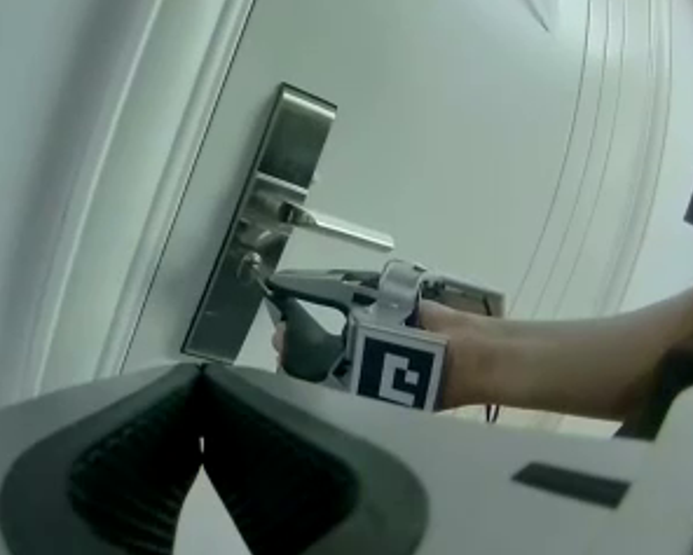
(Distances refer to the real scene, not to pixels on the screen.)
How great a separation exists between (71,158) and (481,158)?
0.518 meters

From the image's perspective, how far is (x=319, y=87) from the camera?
356 mm

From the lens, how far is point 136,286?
1.101 ft

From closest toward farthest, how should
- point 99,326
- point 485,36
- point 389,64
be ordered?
point 99,326, point 389,64, point 485,36

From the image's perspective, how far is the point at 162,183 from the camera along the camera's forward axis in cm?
30.6

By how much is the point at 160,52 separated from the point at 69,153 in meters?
0.134

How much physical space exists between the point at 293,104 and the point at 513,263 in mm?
460

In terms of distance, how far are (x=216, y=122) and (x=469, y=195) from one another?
1.193ft

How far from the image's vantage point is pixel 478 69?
0.453 metres

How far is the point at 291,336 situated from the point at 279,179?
164 millimetres

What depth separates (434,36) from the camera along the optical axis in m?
0.403

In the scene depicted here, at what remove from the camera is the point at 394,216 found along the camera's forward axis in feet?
1.527

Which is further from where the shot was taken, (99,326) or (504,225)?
(504,225)

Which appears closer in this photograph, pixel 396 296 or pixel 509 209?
pixel 396 296

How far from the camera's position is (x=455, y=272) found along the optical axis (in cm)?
55.8

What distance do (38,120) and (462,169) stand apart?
1.705 feet

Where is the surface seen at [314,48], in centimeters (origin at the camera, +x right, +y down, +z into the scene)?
(-1.8, -24.3, 33.7)

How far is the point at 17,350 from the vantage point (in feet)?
0.930

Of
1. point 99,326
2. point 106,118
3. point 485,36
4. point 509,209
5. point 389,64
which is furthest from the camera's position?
point 509,209

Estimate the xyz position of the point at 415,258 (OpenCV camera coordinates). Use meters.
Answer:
(0.093, -0.024, 0.509)

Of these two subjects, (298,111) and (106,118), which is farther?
(298,111)

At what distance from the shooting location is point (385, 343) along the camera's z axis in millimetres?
231

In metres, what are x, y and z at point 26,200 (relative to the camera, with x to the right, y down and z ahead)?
(-0.299, -0.062, 0.236)
